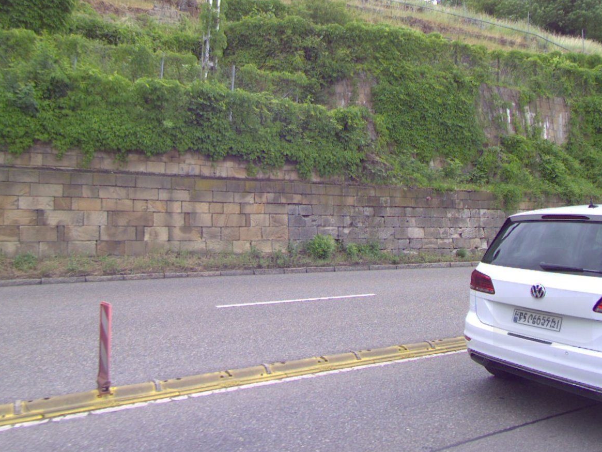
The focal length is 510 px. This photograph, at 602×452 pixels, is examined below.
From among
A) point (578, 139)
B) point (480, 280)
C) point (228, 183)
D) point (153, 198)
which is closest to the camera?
point (480, 280)

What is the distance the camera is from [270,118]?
1308cm

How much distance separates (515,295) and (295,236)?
9.65m

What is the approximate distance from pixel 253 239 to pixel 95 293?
4775 mm

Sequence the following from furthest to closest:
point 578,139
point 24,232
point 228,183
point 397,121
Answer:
point 578,139, point 397,121, point 228,183, point 24,232

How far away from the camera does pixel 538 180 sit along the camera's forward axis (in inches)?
703

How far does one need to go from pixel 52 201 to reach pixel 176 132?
3141 millimetres

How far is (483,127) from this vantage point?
18.5m

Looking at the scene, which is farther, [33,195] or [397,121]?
[397,121]

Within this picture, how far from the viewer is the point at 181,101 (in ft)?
38.0

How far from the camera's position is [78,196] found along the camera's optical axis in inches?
396

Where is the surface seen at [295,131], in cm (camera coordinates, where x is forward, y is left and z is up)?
(1346, 15, 243)

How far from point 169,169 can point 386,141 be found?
8.03m

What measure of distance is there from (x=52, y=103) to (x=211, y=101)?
11.4ft

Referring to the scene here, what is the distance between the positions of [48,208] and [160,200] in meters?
2.30

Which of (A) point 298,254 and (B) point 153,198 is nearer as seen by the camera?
(B) point 153,198

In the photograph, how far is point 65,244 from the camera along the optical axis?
32.5ft

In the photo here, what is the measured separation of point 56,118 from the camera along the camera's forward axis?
1008 cm

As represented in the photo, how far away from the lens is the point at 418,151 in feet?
56.3

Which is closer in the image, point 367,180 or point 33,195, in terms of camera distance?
point 33,195

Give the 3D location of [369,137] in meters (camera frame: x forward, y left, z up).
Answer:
(15.74, -2.09, 2.62)

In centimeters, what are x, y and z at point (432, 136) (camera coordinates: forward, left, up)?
(1723, -434, 287)

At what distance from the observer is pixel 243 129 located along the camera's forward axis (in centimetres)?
1247
